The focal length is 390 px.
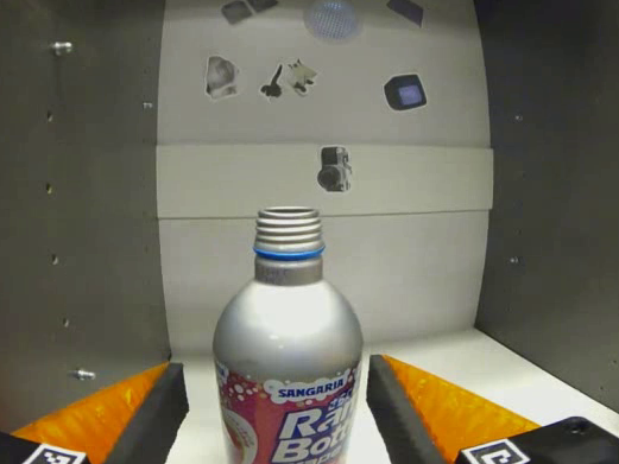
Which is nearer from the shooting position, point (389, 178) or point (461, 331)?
point (389, 178)

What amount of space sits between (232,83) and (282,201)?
13.3 cm

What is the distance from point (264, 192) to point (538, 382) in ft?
1.070

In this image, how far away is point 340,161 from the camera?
1.096 feet

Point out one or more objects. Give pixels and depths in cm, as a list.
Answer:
- white shelf (537, 386): 27.4 cm
- bottle (288, 380): 12.8 cm
- open cabinet (16, 154): 10.4 cm

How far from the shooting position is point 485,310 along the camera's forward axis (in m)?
0.383

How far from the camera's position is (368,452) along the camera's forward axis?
219 millimetres

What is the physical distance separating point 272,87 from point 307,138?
0.065 m

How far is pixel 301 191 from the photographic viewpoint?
12.98 inches

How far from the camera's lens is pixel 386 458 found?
0.210m

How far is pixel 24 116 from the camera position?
10.6cm

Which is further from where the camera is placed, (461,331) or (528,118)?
(461,331)

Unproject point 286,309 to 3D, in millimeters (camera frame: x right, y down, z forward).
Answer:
(-8, 32, 136)

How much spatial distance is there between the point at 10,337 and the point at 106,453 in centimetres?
5.9

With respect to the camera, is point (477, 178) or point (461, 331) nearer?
point (477, 178)

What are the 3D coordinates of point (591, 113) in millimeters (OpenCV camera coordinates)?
(230, -98, 229)

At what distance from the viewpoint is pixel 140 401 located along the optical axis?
0.117 metres

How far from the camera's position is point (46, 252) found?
13.0 centimetres
